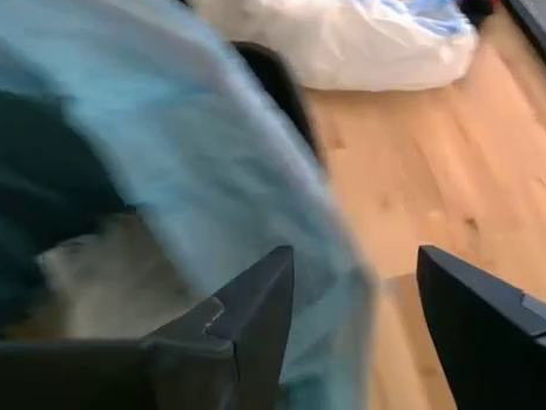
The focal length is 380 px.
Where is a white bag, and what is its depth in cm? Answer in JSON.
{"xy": [362, 40], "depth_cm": 48.2}
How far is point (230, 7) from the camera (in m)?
0.530
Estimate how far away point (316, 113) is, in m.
0.521
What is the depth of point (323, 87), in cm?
52.4
